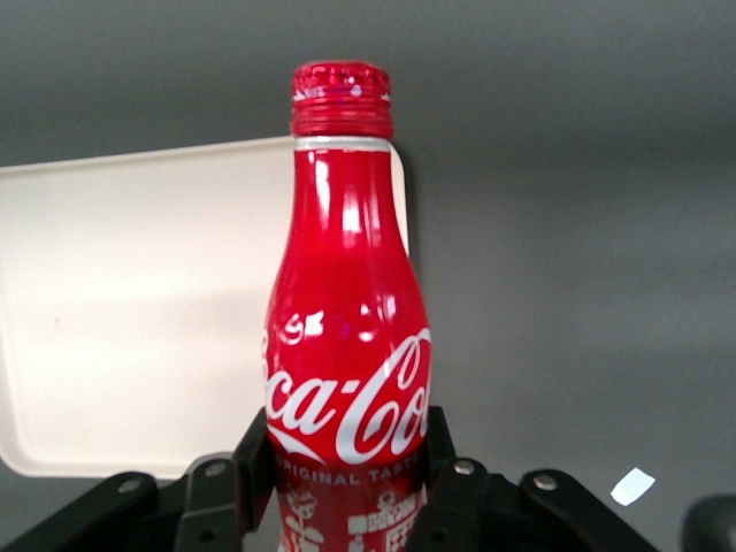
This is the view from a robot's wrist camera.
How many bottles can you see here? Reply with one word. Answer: One
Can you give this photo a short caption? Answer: Gripper holding a red Coca-Cola bottle
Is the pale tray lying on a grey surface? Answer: Yes, it is.
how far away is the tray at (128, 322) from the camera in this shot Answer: Approx. 373 millimeters
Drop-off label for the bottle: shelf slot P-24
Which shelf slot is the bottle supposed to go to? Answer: The bottle should go to shelf slot P-24.
